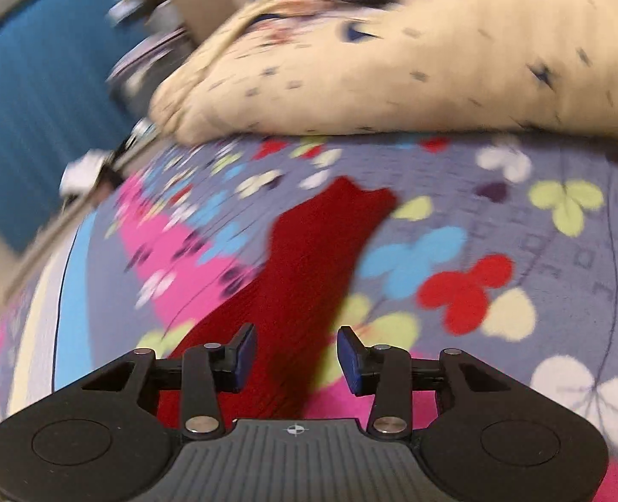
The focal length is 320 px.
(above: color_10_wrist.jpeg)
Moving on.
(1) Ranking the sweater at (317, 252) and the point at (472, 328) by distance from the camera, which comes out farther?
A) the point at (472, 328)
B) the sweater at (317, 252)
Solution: B
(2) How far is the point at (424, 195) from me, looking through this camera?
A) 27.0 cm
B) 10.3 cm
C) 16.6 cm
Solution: A
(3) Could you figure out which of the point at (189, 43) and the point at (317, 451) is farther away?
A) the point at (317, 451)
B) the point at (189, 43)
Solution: B
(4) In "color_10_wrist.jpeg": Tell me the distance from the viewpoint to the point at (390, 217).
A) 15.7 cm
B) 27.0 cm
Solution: B
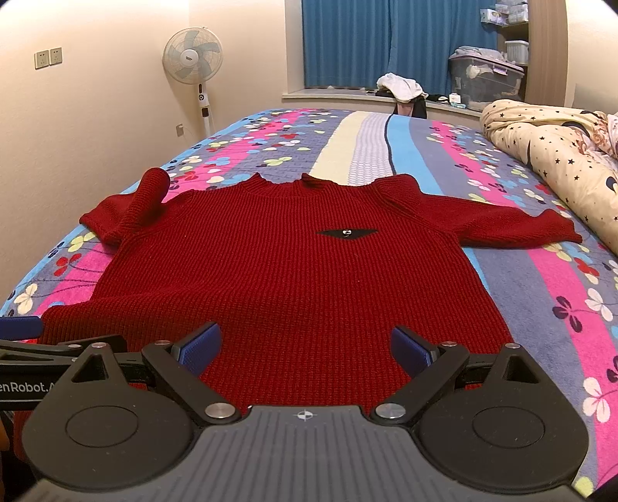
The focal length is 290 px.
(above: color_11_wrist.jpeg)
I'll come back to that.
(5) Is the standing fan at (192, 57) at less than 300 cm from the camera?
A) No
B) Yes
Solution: B
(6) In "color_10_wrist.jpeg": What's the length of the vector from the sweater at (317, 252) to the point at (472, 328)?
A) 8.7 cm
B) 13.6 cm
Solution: B
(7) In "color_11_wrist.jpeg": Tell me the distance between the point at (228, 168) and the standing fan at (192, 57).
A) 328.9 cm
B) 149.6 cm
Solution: B
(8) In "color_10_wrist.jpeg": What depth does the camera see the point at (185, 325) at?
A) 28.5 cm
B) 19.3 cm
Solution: A
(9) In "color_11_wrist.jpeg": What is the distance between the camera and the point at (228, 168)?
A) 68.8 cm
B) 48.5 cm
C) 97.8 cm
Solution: A
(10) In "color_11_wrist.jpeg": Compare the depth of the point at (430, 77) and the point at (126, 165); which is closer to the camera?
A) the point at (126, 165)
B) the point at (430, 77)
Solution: A
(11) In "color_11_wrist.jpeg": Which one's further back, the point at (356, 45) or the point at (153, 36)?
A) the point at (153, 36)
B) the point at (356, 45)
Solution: B
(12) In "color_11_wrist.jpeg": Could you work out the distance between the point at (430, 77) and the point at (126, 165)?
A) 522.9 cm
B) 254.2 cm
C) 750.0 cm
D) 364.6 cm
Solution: B
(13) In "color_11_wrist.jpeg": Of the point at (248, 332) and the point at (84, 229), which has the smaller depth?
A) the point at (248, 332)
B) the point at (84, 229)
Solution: A
